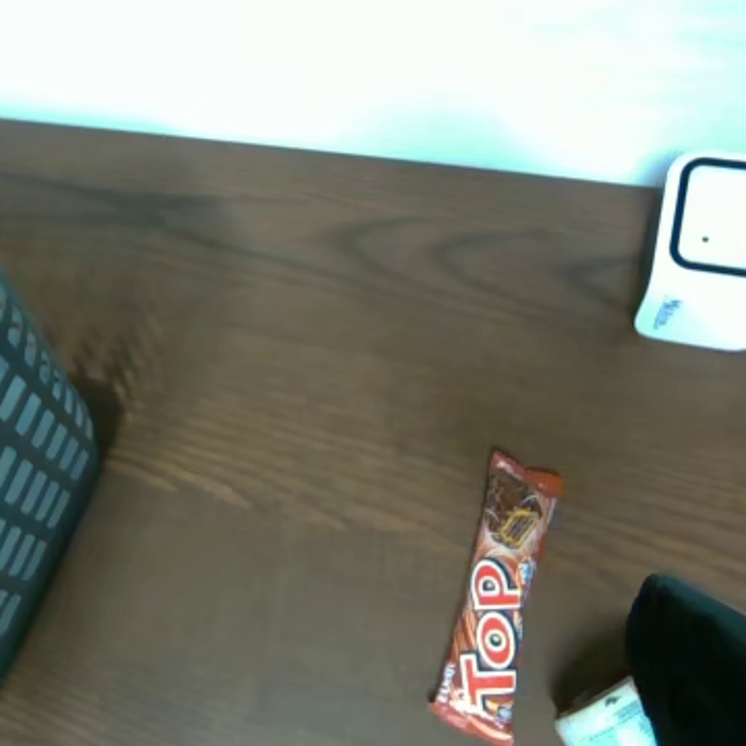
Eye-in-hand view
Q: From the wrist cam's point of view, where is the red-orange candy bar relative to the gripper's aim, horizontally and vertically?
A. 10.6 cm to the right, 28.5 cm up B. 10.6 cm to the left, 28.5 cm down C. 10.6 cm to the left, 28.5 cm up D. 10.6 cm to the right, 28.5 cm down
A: D
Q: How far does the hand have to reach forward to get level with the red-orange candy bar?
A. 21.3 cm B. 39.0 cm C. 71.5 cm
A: A
